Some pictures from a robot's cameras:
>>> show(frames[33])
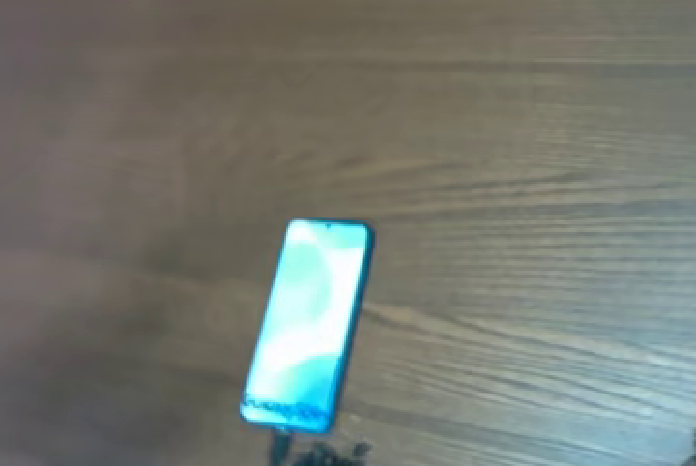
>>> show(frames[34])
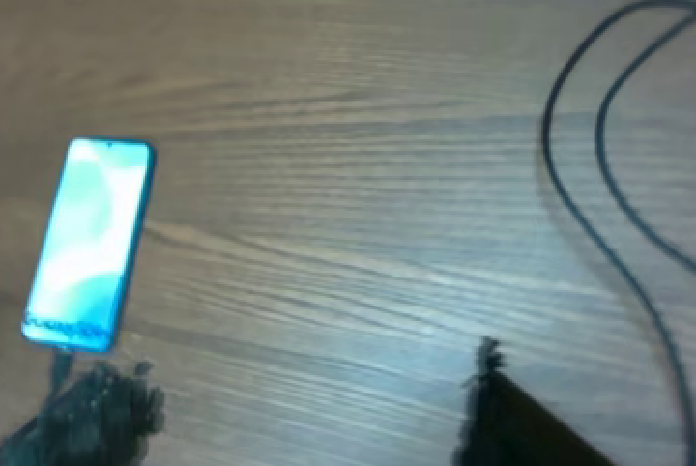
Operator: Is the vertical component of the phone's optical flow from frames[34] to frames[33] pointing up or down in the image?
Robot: Down
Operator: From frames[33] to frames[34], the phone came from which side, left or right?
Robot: Right
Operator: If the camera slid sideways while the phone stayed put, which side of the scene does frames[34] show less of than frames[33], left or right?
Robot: Left
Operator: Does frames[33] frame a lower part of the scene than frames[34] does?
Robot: No
